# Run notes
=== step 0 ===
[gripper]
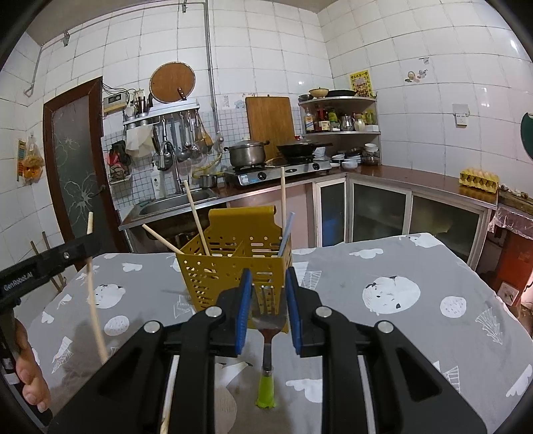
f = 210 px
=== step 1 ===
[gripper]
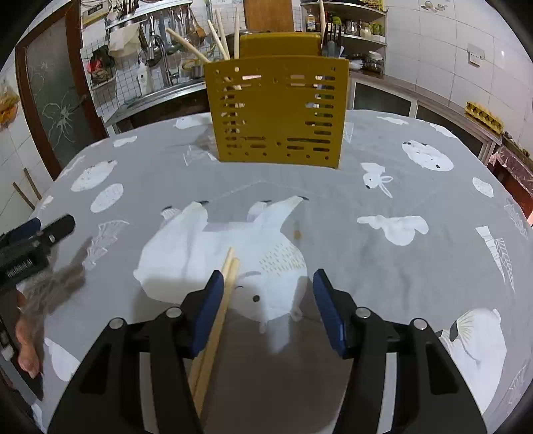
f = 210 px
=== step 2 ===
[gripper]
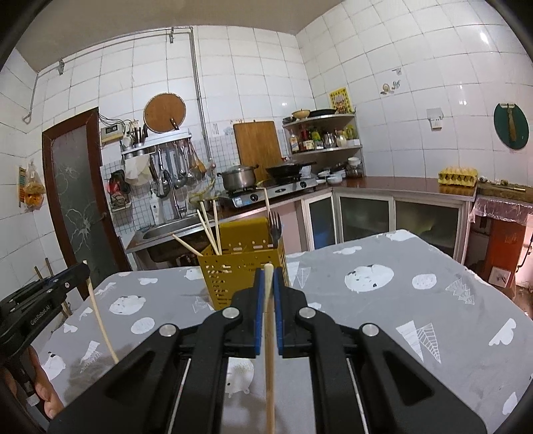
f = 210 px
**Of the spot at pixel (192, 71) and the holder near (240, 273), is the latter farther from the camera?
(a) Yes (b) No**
(b)

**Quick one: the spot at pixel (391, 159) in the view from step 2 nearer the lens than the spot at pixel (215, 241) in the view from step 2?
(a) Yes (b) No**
(b)

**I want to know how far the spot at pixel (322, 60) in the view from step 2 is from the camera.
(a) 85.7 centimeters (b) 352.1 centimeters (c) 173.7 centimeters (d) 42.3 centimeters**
(c)

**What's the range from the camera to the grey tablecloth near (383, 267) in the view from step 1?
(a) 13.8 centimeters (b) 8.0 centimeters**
(a)

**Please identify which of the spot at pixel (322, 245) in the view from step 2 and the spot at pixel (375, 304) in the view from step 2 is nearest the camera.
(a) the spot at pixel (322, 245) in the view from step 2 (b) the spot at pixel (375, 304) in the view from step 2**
(b)

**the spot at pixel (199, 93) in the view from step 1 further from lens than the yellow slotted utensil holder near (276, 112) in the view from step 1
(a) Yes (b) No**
(a)

